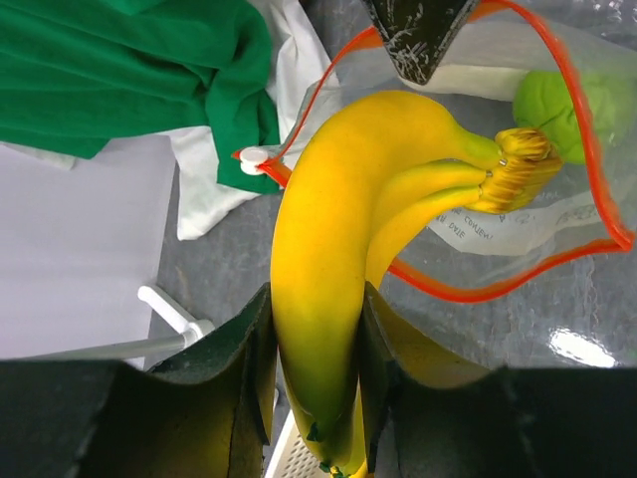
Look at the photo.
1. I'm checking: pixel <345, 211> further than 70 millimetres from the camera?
Yes
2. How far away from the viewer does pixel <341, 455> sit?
Approx. 134 millimetres
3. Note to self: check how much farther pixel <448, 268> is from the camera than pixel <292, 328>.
Approx. 259 millimetres
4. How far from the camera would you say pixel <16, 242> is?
Approx. 557 millimetres
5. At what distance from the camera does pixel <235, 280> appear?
Approx. 578 millimetres
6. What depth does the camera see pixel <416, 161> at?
Approx. 172 millimetres
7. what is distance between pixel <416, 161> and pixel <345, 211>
Approx. 63 millimetres
